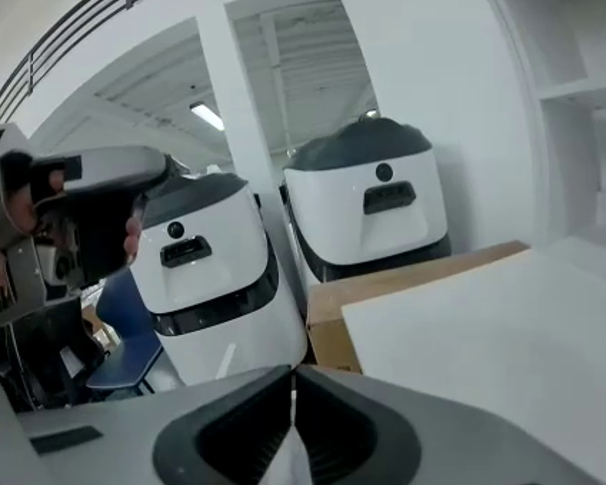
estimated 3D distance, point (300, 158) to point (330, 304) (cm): 45.1
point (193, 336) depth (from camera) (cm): 66.1
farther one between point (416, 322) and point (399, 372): point (416, 322)
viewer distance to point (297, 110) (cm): 401.2
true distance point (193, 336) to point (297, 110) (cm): 449.7
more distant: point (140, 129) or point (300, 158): point (140, 129)
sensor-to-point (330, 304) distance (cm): 45.0
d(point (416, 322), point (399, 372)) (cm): 7.5
